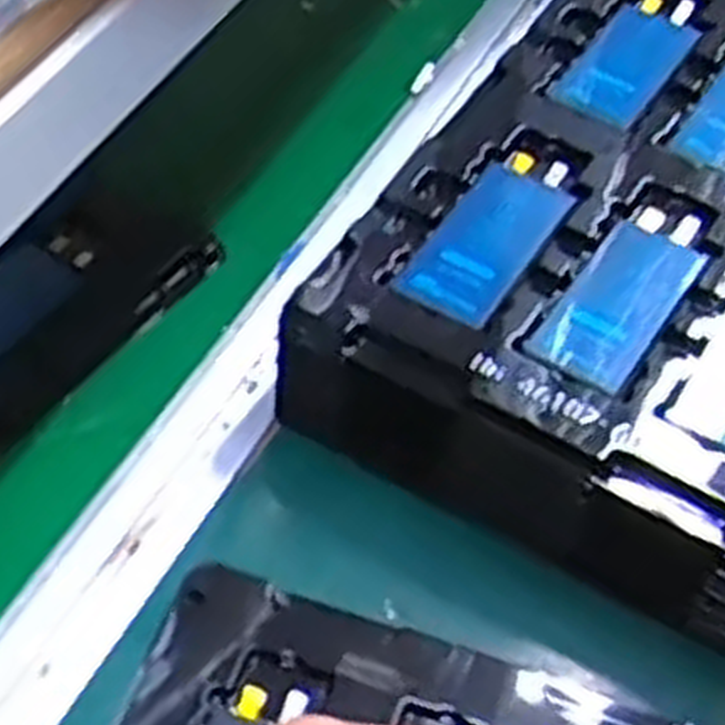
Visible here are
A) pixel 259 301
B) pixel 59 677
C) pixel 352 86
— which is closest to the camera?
pixel 59 677

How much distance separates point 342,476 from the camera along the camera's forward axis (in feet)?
1.830

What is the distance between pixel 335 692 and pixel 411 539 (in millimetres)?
89

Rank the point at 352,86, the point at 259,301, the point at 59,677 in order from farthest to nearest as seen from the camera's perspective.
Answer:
the point at 352,86, the point at 259,301, the point at 59,677

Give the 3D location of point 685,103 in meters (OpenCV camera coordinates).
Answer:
(0.151, -0.120, 0.624)

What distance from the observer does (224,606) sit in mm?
497

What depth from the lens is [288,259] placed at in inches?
24.97

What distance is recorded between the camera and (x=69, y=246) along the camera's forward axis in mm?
633

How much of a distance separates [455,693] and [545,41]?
1.104ft

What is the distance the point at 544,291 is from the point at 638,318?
0.041m

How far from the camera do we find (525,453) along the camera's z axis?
0.500 m

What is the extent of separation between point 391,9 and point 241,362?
280 millimetres

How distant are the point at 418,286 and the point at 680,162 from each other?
14.8cm

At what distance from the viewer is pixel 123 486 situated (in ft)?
1.842

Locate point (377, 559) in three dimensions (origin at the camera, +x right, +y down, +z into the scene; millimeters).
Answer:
(6, 81, 525)

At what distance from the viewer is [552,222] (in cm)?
56.7

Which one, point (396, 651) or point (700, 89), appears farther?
point (700, 89)

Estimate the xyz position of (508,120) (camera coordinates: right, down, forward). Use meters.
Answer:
(0.067, -0.110, 0.610)

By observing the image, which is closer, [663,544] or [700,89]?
[663,544]

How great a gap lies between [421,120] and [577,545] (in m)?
0.275

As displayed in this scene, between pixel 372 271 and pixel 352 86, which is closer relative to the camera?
pixel 372 271

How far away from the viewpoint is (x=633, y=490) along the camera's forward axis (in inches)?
19.11

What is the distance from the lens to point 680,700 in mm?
487
